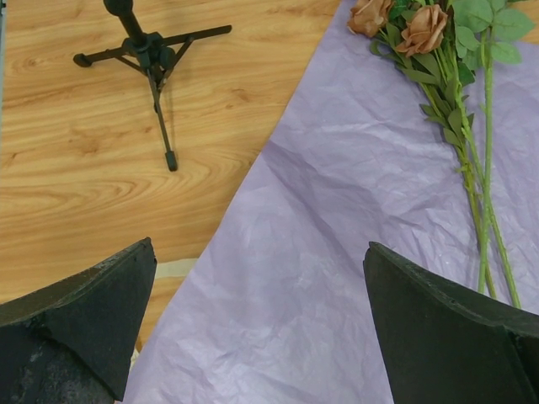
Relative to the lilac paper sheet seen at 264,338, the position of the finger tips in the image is higher.
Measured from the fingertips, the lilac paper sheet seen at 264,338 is 6.9 in away.
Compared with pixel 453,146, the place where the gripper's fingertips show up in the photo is lower.
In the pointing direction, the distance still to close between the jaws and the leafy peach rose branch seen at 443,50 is 11.1 in.
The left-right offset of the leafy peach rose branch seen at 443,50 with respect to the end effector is 7.4 in right.
